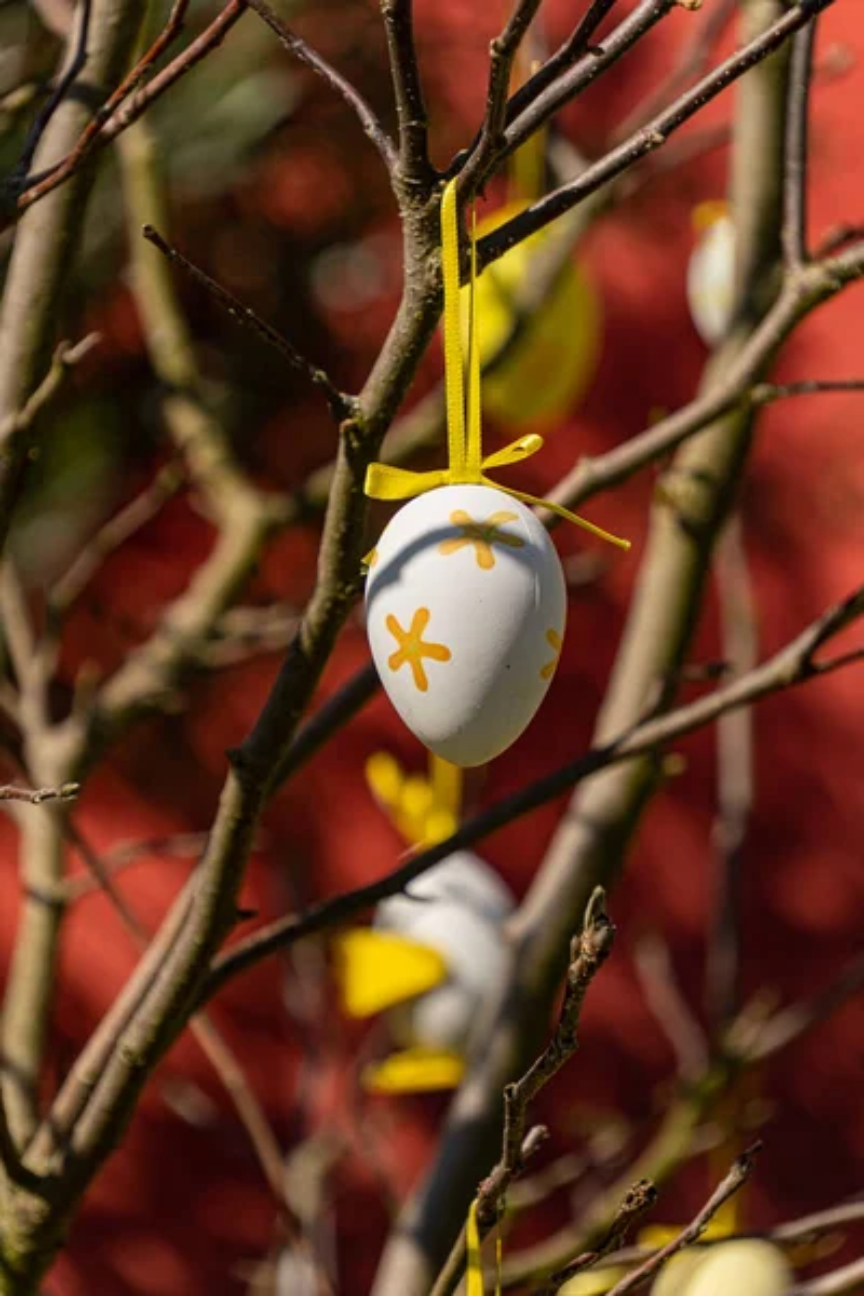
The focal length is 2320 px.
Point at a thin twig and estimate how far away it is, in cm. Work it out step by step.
Pixel: (733, 778)
Endpoints: (720, 1029), (737, 515)
Apparent span = sqrt((737 - 720)^2 + (1029 - 515)^2) = 514 px
Real span: about 16.9 cm
Distance from the camera = focal length * real span / apparent span = 2320 * 16.9 / 514 = 76.3 cm
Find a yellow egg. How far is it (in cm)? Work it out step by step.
Pixel: (541, 340)
Endpoints: (519, 204), (543, 426)
Apparent span = sqrt((543 - 519)^2 + (426 - 204)^2) = 223 px
Real span: about 6.6 cm
Distance from the camera = focal length * real span / apparent span = 2320 * 6.6 / 223 = 68.7 cm
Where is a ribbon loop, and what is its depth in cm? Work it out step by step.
Pixel: (454, 400)
Endpoints: (446, 189), (480, 482)
Apparent span = sqrt((480 - 446)^2 + (482 - 189)^2) = 295 px
Real span: about 5.6 cm
Distance from the camera = focal length * real span / apparent span = 2320 * 5.6 / 295 = 44.0 cm
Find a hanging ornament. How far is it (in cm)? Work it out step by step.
Pixel: (465, 575)
Endpoints: (452, 182), (469, 765)
Apparent span = sqrt((469 - 452)^2 + (765 - 182)^2) = 583 px
Real span: about 10.8 cm
Distance from the camera = focal length * real span / apparent span = 2320 * 10.8 / 583 = 43.0 cm
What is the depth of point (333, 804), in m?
0.909
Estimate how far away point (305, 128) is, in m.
0.923
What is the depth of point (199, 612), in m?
0.731
